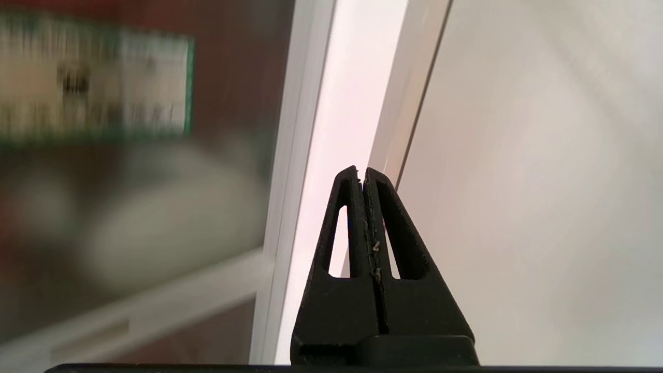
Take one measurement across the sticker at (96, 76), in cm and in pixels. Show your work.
Physical span ≈ 11.9 cm
Edge pixels: (96, 25), (96, 138)
Span in the image = 138 − 25 = 113 px
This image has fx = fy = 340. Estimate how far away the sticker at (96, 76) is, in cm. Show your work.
Distance = focal length × physical span ÷ span in the image = 340 × 11.9 ÷ 113 = 35.8 cm
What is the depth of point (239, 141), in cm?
49.8
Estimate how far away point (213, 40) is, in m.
0.418
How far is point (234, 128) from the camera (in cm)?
48.6
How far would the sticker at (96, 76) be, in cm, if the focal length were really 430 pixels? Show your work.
Distance = focal length × physical span ÷ span in the image = 430 × 11.9 ÷ 113 = 45.3 cm
